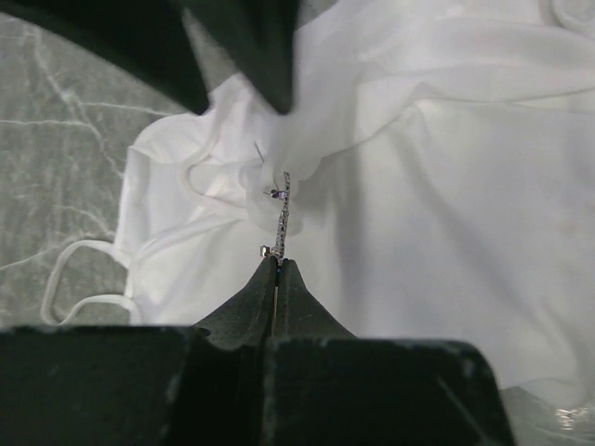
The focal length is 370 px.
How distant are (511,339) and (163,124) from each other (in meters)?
0.272

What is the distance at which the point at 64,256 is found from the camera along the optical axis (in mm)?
312

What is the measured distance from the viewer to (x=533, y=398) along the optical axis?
0.594 ft

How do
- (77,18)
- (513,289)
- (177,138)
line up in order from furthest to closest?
(177,138)
(513,289)
(77,18)

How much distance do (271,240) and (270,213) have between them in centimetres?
1.8

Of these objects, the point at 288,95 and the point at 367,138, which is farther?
the point at 367,138

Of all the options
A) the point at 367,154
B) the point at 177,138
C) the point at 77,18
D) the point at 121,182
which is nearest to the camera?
the point at 77,18

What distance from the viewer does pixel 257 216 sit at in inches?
9.68

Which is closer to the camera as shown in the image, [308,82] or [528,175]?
[528,175]

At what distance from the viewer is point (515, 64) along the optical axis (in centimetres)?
19.9

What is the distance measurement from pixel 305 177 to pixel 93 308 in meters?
0.205

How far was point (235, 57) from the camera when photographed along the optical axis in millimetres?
124

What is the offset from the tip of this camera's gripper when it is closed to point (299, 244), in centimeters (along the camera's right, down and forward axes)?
(0.8, -0.5, 8.5)

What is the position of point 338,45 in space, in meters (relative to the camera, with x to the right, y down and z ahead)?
(0.029, -0.120, 0.242)

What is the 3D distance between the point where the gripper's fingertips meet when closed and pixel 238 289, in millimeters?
103

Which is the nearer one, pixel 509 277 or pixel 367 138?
pixel 509 277

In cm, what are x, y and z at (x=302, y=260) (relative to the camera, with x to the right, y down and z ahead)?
(0.4, 2.2, 23.2)

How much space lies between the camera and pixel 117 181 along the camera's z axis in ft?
0.999

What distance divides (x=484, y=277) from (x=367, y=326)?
6.9 centimetres

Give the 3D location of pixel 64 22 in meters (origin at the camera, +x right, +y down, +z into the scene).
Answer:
(-0.079, -0.069, 0.122)

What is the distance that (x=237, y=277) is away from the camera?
246 millimetres

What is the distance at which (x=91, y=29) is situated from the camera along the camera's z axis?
12.8cm

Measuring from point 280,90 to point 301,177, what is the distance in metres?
0.093

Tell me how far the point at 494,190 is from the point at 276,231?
0.130 m

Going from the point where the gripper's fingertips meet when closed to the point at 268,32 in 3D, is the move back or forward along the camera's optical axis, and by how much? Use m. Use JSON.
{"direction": "back", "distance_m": 0.023}

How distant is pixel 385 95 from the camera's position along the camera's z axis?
0.224 metres

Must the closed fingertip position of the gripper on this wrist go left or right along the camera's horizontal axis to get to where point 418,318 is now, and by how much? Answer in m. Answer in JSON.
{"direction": "right", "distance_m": 0.074}
